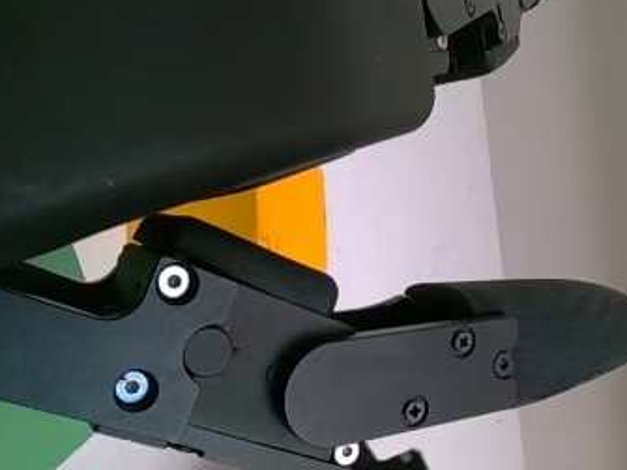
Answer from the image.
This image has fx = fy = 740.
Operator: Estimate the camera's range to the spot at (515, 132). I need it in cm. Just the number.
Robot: 62.7
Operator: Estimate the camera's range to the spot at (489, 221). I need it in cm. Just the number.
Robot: 64.7
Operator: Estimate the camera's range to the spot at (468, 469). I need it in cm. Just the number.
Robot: 53.1
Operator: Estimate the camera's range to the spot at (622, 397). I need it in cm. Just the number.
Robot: 63.0
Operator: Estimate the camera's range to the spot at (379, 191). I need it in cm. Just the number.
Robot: 45.0
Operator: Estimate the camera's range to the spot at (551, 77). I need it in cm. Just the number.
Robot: 60.6
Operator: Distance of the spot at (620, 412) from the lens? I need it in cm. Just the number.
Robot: 63.3
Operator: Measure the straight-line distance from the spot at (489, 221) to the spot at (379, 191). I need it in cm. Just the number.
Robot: 22.9
